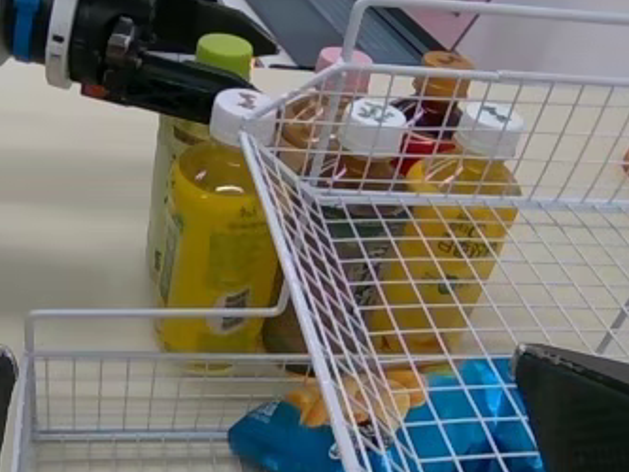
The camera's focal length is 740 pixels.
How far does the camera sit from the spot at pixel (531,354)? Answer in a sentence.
The depth is 10.4 cm.
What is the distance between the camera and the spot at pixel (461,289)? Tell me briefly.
Somewhere near 39.3 cm.
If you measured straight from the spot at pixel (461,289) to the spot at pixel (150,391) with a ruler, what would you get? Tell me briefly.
Roughly 17.0 cm in a straight line.
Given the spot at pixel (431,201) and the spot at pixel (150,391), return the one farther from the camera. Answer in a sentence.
That would be the spot at pixel (150,391).
